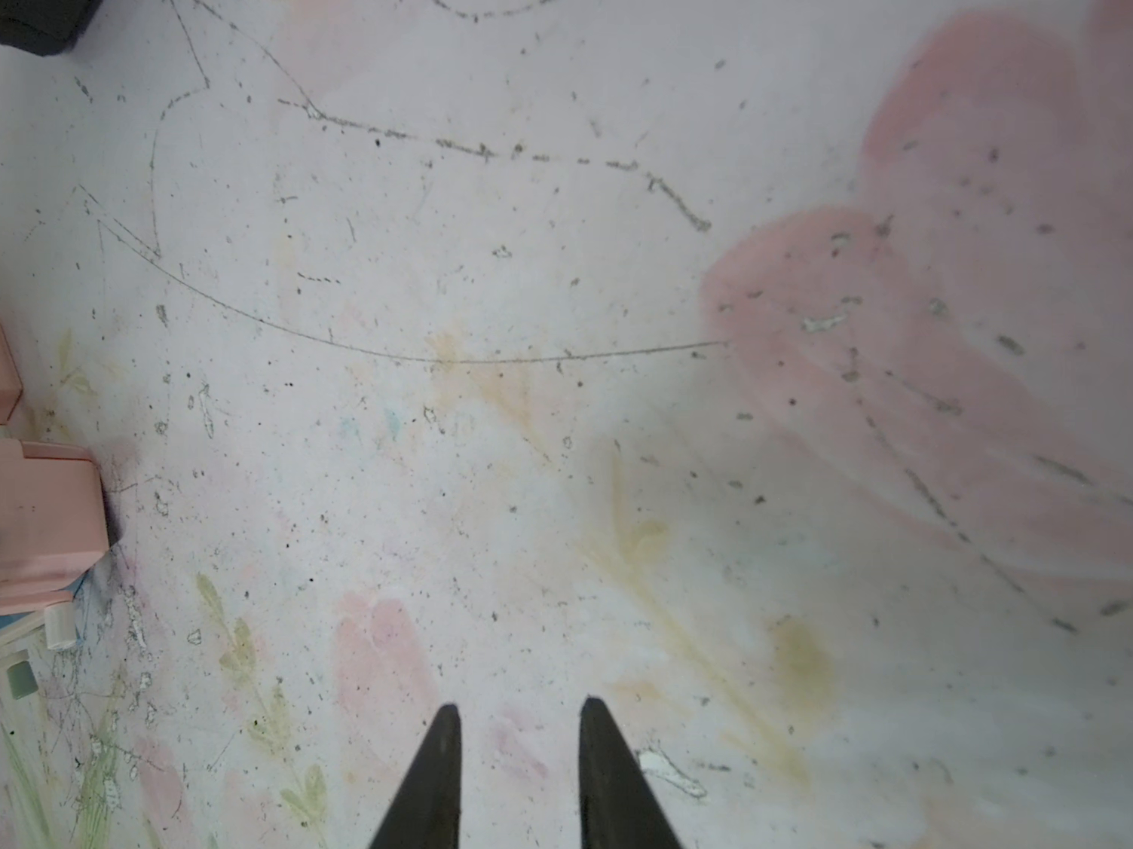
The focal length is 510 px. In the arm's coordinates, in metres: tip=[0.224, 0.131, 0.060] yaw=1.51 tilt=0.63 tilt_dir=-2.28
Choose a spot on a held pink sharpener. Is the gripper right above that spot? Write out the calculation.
Held pink sharpener: pixel (32, 508)
Going straight down, the gripper lands at: (610, 625)
Gap right in the image ~ -0.286 m
Gap up in the image ~ 0.004 m
Image right, in the arm's axes = (cos(yaw), sin(yaw)) = (cos(1.51), sin(1.51)) = (0.061, 0.998)
Image up, in the arm's axes = (-sin(yaw), cos(yaw)) = (-0.998, 0.061)
Move = gap right * image right + gap up * image up = -0.286 * (0.061, 0.998) + 0.004 * (-0.998, 0.061) = (-0.021, -0.285) m
Target = tip + move = (0.224, 0.131) + (-0.021, -0.285) = (0.203, -0.154) m
Distance to move = sqrt((-0.021)**2 + (-0.285)**2) = 0.286 m
Lined up (within 0.02 m)? 0.286 >= 0.02, so no
